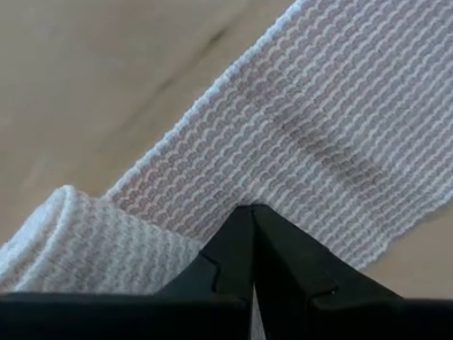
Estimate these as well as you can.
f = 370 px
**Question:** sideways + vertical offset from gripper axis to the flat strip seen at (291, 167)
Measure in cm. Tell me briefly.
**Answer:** Just 0.9 cm right and 2.2 cm up.

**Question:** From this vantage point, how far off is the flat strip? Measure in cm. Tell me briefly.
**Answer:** About 9.2 cm from the camera.

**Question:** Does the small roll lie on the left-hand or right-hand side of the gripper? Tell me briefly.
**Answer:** It's left for the small roll.

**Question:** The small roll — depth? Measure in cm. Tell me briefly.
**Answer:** The camera is 8.1 cm from the small roll.

